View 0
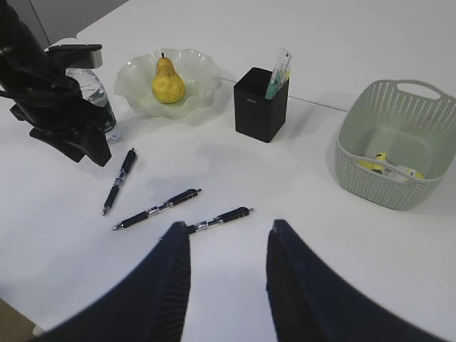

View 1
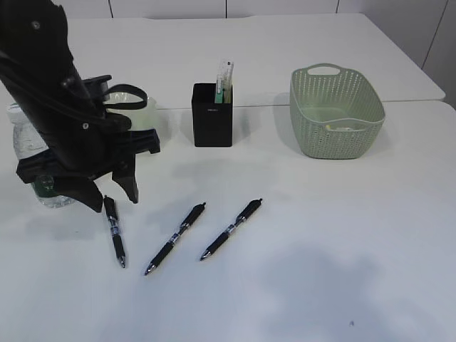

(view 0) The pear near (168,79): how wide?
6.0 centimeters
